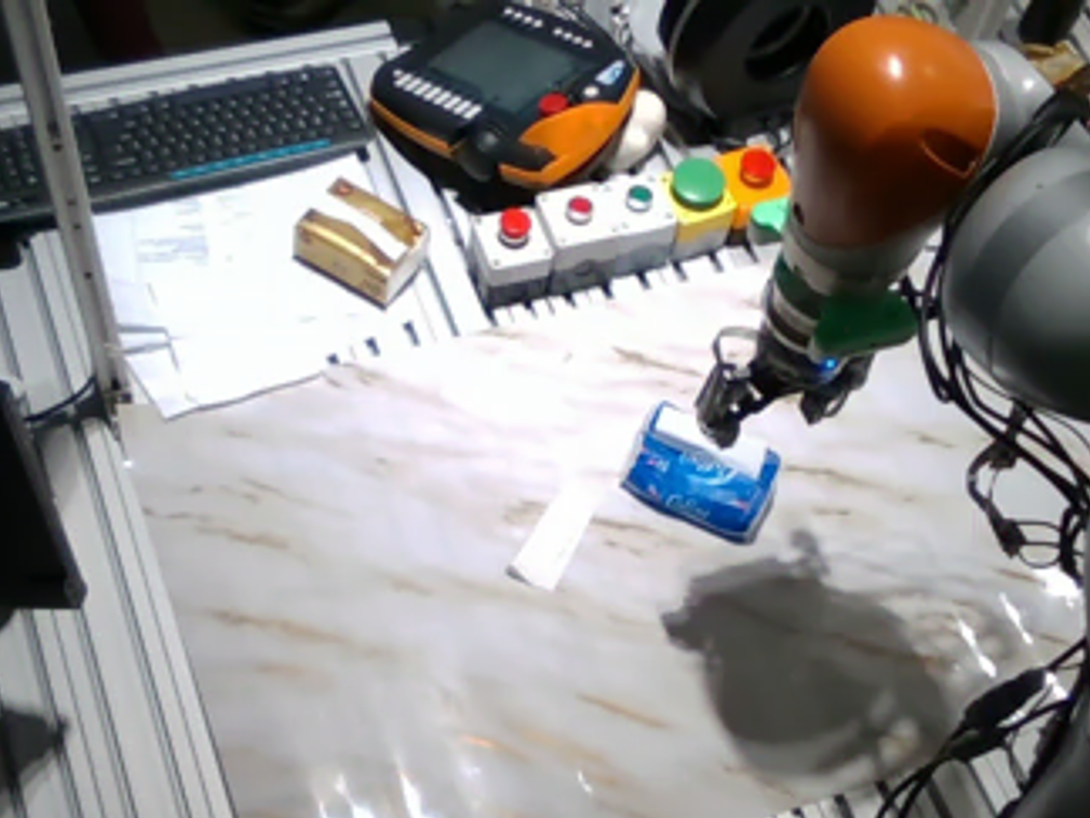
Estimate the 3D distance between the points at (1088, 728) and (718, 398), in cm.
46.6
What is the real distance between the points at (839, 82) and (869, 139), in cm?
4.3
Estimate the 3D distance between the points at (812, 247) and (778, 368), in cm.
15.2
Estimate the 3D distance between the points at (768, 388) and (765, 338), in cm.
5.7
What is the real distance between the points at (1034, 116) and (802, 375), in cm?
27.9
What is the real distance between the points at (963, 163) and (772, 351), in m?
0.258
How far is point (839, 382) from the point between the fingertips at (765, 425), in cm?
7.5
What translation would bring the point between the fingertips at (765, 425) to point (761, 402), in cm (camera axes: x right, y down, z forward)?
-1.5, -1.0, -7.8
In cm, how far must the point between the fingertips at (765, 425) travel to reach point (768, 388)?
8.7
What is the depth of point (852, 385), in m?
1.303
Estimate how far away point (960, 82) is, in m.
0.960
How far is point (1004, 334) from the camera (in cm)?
86.3
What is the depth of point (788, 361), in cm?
120.4
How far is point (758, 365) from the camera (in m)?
1.235
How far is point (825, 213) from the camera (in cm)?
103.6
